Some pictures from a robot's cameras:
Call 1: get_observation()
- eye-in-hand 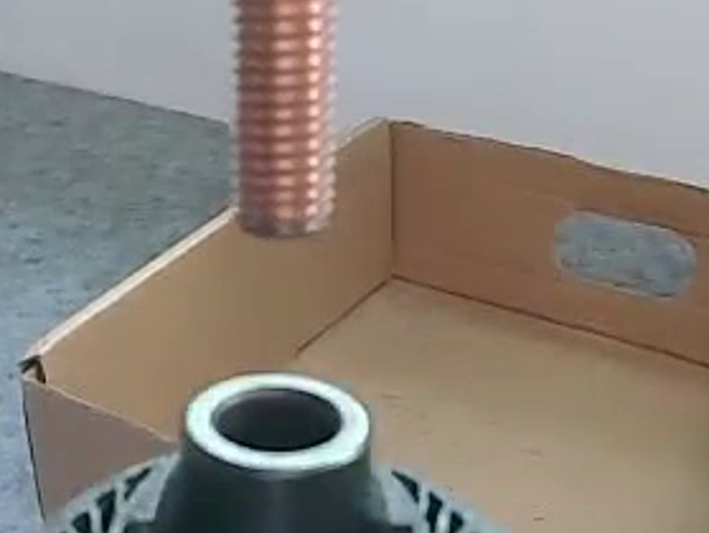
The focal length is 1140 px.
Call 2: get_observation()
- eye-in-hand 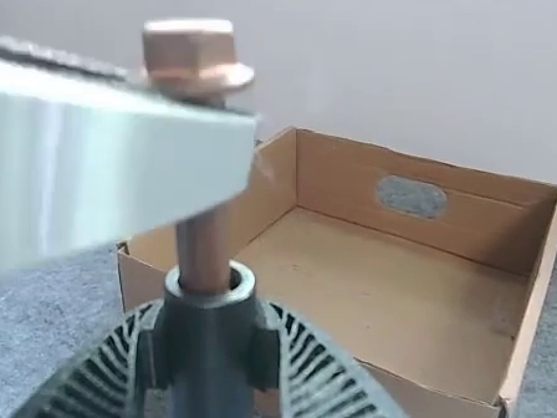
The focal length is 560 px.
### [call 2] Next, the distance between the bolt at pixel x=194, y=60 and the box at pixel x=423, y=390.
about 0.157 metres

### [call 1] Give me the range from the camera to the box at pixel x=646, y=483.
about 0.337 metres

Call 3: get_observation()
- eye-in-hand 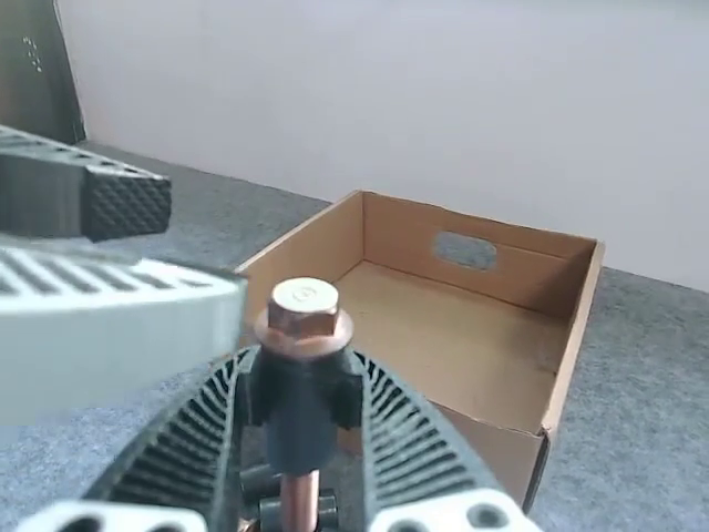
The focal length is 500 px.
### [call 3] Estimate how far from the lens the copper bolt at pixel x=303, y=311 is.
about 0.107 metres

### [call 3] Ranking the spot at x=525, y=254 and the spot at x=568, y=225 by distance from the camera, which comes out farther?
the spot at x=568, y=225

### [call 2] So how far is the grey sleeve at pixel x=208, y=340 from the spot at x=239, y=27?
about 0.471 metres

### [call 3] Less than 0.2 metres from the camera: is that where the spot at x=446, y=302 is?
nope

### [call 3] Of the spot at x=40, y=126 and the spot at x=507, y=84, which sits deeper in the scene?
the spot at x=40, y=126

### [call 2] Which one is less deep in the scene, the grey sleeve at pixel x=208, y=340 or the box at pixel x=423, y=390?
the grey sleeve

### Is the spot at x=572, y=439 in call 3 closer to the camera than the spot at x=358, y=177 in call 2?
yep

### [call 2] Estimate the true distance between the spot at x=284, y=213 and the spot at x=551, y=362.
about 0.212 metres

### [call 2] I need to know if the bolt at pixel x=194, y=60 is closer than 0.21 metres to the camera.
yep

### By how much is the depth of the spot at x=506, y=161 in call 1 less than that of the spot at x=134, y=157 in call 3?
0.326 metres

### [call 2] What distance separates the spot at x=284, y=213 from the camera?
about 0.434 metres

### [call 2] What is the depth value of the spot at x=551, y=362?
about 0.289 metres

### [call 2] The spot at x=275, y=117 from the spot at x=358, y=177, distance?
about 0.180 metres

